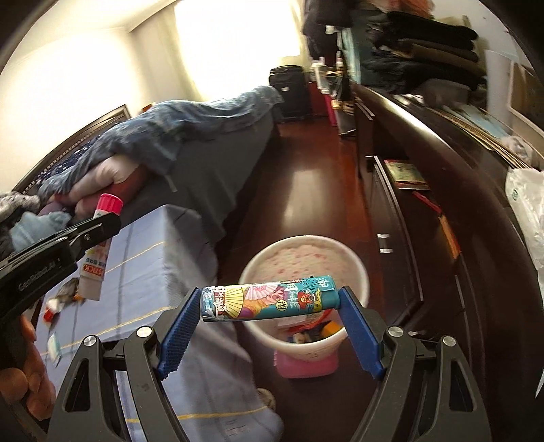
Relative to the camera, the spot at pixel [409, 108] sits at a depth of 30.7 cm.
The spot at pixel [281, 408] sits 47.8 cm from the camera.
The distance from the camera to the spot at pixel [331, 60] is 103.7 cm.
As for the spot at pixel [191, 301] and the spot at pixel [340, 136], the farther away is the spot at pixel [340, 136].
The spot at pixel [311, 90] has a depth from the camera of 202.7 cm.
Relative to the camera, the spot at pixel [204, 378] sits at a depth of 23.1 cm.
Going straight from the spot at pixel [409, 108] to the spot at pixel [204, 378] covers 61.6 cm.
The spot at pixel [311, 90] and the spot at pixel [340, 136] sit about 88.2 cm from each other.
